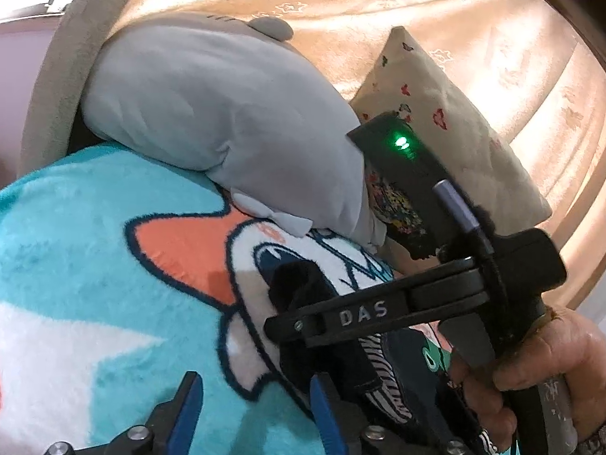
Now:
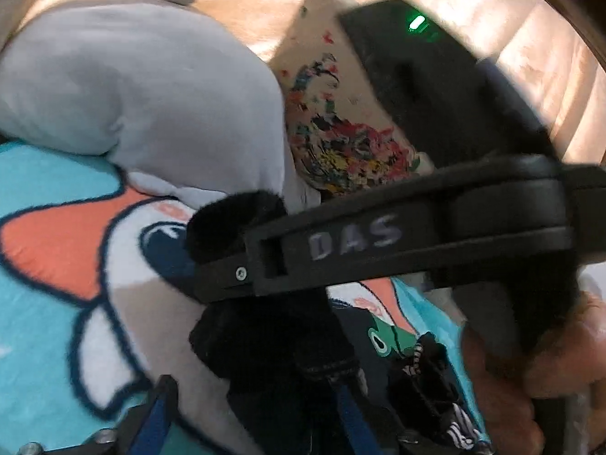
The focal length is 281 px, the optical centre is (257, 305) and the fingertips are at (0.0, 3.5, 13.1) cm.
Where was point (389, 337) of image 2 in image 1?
[437, 355]
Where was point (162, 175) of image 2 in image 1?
[261, 198]
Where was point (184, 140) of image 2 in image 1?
[285, 172]
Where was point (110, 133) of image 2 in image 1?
[216, 153]
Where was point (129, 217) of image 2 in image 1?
[241, 235]
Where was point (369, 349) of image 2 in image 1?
[422, 365]
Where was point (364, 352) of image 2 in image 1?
[414, 369]
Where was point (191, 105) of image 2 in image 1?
[295, 142]
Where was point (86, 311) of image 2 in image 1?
[228, 315]
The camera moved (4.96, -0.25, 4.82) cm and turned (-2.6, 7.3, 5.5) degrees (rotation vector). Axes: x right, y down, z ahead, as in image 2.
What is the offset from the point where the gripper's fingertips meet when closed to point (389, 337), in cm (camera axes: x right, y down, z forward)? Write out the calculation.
Same point in image 1: (437, 355)
Lens distortion: too large to triangulate
Depth ≈ 27.0 cm
Right of the camera ≈ 13.9 cm
Down from the camera ≈ 3.3 cm
From the fingertips = (right, down, depth) - fingertips = (13.9, 3.3, 27.0) - (0.0, 3.5, 13.1) = (13.9, -0.2, 13.9) cm
Between the fingers? no
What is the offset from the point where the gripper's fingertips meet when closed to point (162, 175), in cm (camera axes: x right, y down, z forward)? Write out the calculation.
Same point in image 1: (261, 198)
Lens distortion: too large to triangulate
Depth ≈ 24.6 cm
Right of the camera ≈ -9.4 cm
Down from the camera ≈ -12.8 cm
From the fingertips = (right, down, depth) - fingertips = (-9.4, -12.8, 24.6) - (0.0, 3.5, 13.1) = (-9.4, -16.3, 11.5) cm
Between the fingers? no
